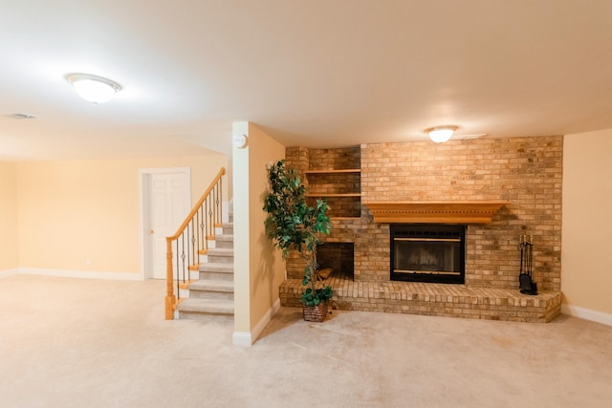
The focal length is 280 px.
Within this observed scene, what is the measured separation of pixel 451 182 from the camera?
3922mm

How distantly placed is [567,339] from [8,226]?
9228mm

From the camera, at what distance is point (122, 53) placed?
4.93 ft

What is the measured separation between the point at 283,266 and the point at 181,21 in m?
3.41

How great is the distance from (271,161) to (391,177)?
1.73 m

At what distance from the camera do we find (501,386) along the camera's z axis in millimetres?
2240

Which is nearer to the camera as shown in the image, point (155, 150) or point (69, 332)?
point (69, 332)

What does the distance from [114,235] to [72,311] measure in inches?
73.9

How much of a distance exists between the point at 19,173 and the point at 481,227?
857cm

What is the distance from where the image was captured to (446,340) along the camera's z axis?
9.75 ft

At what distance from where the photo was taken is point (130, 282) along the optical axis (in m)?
5.18

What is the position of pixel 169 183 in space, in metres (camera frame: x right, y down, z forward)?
(-2.52, -0.37, 5.24)

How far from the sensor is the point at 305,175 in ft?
14.3

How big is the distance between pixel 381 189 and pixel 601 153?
2559mm

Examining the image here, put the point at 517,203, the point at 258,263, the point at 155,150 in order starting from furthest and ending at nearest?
the point at 155,150 > the point at 517,203 > the point at 258,263

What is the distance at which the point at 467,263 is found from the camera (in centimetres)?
393

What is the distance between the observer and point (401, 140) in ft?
12.9

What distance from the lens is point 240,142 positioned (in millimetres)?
2832

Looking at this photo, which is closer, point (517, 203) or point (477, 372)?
point (477, 372)

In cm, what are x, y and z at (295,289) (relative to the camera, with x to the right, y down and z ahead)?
(-15, 118, 390)

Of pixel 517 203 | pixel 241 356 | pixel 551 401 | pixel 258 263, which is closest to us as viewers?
pixel 551 401

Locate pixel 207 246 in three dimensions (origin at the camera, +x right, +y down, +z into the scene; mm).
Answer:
(-1610, 684, 4613)

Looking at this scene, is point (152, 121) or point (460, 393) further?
point (152, 121)
